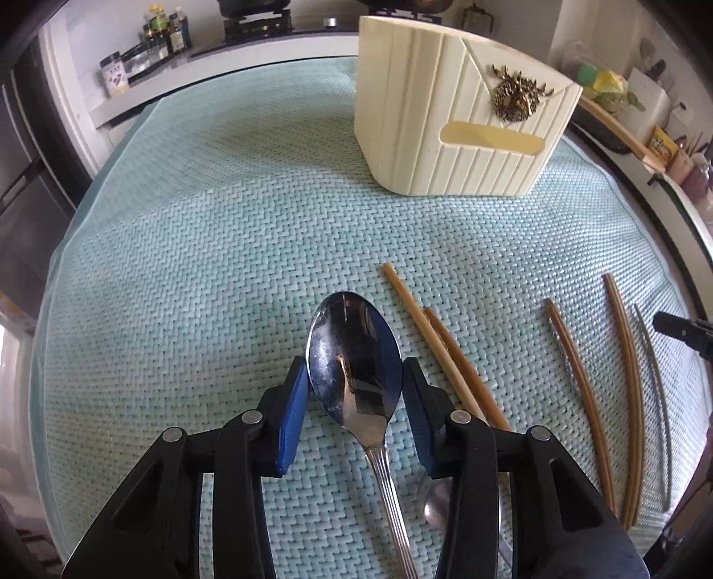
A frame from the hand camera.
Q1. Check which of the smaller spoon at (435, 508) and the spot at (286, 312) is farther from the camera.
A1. The spot at (286, 312), I'd say.

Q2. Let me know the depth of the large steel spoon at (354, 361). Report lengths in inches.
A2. Maybe 4.4 in.

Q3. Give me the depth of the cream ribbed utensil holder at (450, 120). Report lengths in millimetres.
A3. About 138 mm.

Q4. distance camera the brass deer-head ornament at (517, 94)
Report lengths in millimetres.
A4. Roughly 114 mm.

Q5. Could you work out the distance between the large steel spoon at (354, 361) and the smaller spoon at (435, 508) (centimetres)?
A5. approx 8.5 cm

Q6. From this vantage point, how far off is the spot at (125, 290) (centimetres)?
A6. Approximately 14.7 cm.

